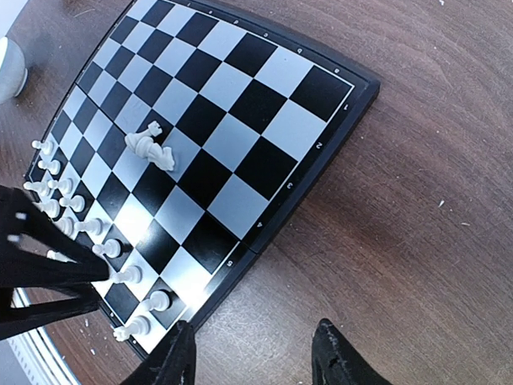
| the white pawn located at (139,325) along-axis offset from fingertips | 7 centimeters |
| left-right and up-down from the gripper's centerline to the board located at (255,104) | 0 centimeters to the right, then 6 centimeters up |
| L/R of the white pawn located at (139,325) w.r.t. gripper | left |
